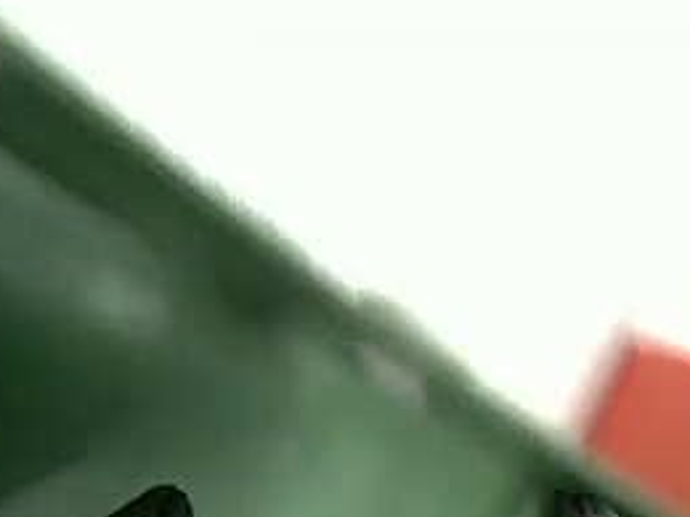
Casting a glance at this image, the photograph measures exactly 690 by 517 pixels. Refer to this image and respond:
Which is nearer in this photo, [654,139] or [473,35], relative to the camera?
[473,35]

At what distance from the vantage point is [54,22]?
0.501 feet

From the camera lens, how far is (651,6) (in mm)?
230

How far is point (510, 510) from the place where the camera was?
225 millimetres

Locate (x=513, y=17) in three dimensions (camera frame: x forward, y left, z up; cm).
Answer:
(20.5, -3.3, 4.6)

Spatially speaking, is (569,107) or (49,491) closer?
(49,491)

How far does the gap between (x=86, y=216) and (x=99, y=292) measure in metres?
0.01

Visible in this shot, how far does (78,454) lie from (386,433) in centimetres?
6.2

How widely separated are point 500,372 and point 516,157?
0.146 feet

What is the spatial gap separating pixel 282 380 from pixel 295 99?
4.8 cm

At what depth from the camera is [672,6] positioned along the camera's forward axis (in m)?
0.23

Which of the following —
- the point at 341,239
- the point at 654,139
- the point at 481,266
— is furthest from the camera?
the point at 654,139

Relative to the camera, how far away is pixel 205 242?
17.1cm

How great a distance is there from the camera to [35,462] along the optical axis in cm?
15.9

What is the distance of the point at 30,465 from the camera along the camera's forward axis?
159mm

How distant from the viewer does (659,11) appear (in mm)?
231

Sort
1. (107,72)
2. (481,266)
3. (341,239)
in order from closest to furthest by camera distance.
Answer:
(107,72) → (341,239) → (481,266)

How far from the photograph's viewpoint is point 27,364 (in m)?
0.16

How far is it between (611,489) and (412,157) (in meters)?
0.08

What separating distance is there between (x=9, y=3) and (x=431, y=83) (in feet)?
0.25

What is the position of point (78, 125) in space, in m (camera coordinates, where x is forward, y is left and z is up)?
(0.156, 0.038, 0.019)

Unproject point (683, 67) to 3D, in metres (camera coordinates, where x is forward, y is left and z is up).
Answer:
(0.240, -0.077, 0.043)

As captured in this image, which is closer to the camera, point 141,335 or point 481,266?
point 141,335
